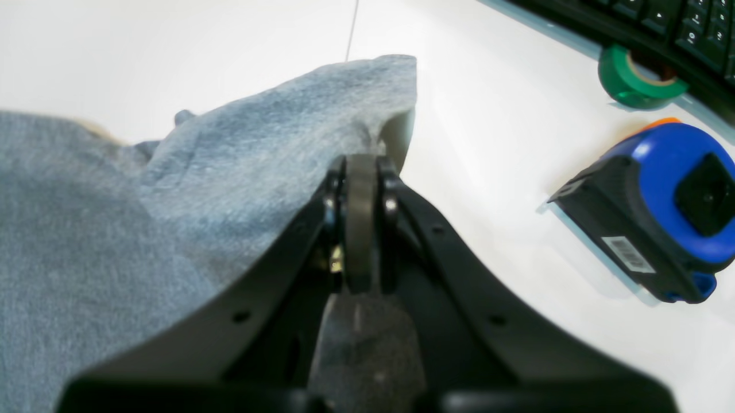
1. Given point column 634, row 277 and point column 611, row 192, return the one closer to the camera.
Point column 611, row 192.
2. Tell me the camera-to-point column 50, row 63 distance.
About 22.9cm.
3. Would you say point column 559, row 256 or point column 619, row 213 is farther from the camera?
Point column 559, row 256.
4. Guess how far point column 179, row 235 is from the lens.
About 16.7cm.
